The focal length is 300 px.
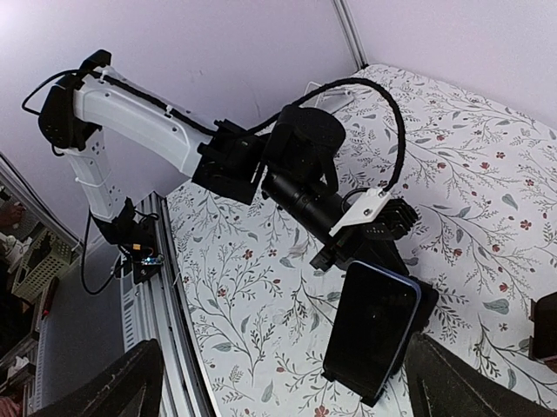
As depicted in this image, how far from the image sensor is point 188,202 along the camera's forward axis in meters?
0.672

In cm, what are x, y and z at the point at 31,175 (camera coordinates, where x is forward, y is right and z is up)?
(60.7, -67.3, 8.4)

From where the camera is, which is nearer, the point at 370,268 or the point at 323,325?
the point at 370,268

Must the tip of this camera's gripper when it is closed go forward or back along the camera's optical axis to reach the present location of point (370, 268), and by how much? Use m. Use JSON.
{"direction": "forward", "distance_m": 0.144}

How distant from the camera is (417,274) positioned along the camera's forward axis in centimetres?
33.9

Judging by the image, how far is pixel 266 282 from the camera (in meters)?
0.431

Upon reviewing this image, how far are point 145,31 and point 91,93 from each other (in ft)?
1.360

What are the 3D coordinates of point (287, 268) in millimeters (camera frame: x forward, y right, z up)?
(432, 12, -92)

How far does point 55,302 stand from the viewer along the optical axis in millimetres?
657

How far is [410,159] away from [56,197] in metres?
0.875

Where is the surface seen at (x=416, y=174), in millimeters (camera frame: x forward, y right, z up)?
(445, 222, 53)

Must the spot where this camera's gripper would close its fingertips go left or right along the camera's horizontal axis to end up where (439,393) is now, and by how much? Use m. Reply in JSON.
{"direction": "right", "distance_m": 0.047}

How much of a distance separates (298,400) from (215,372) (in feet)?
0.420

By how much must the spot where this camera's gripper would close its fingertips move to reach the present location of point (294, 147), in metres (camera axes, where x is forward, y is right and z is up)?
(0.195, 0.013, 0.111)

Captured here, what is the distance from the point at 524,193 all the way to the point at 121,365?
18.93 inches

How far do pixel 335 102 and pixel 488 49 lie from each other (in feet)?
1.272

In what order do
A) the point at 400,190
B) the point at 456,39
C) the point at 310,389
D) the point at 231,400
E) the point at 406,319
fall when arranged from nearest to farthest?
the point at 406,319 → the point at 310,389 → the point at 231,400 → the point at 400,190 → the point at 456,39

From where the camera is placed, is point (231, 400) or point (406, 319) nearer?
point (406, 319)

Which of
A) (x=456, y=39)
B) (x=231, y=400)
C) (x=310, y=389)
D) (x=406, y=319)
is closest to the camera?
(x=406, y=319)

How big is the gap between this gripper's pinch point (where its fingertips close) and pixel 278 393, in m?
0.276

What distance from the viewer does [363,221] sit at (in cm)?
26.2

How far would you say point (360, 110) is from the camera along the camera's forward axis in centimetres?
63.0

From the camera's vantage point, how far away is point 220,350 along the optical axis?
15.00 inches

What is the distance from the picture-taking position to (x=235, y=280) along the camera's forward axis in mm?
458

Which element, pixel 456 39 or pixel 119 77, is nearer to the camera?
pixel 119 77

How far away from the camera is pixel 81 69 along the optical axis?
11.39 inches

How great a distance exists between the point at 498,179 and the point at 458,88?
291 mm
